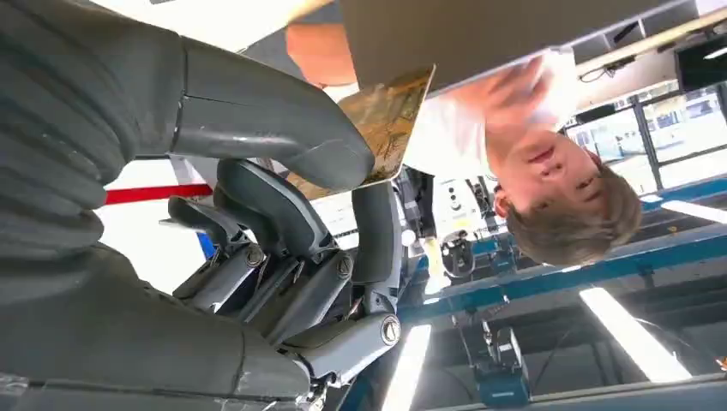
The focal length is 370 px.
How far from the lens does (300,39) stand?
1.873 ft

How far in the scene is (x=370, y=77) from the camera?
0.873 ft

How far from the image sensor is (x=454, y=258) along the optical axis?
2.300 metres

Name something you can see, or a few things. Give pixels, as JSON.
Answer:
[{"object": "card", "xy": [391, 120]}]
